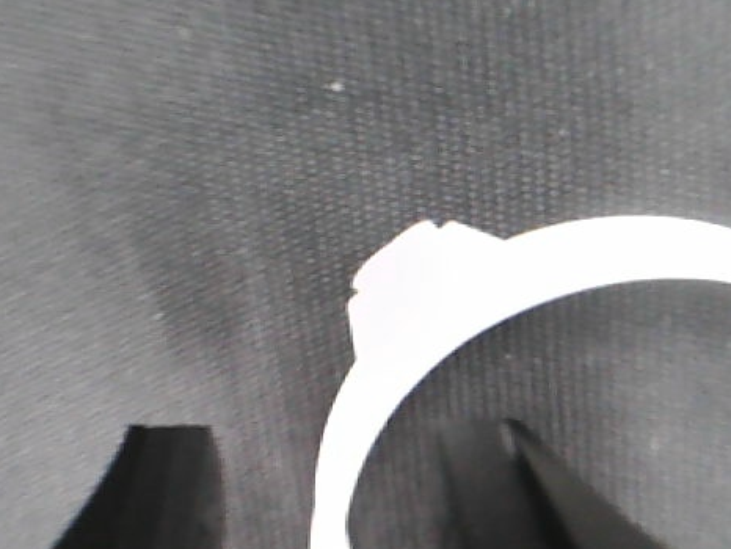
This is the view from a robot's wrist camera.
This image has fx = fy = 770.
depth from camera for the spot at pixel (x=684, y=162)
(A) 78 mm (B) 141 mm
B
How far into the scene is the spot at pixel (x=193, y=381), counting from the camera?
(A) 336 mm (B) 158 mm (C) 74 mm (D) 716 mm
B
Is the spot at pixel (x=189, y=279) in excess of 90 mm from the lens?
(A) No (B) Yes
B
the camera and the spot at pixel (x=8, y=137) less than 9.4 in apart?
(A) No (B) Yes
B
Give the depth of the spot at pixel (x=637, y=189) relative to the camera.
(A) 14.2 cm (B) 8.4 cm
A
